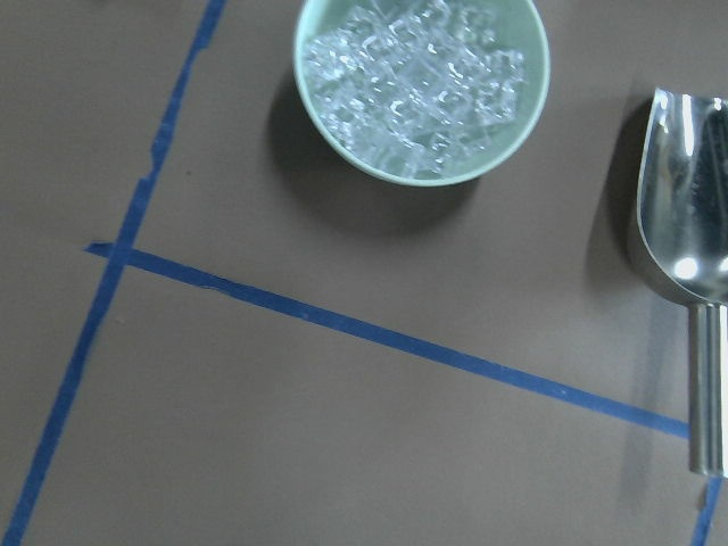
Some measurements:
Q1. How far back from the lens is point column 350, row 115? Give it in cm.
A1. 28.6 centimeters

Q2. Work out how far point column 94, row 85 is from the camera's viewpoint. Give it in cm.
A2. 30.7 centimeters

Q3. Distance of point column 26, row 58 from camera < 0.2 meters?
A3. no

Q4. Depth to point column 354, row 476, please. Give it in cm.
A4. 31.5 centimeters

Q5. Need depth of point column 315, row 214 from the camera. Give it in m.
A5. 0.320 meters

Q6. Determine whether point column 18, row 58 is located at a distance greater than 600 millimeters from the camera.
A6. no

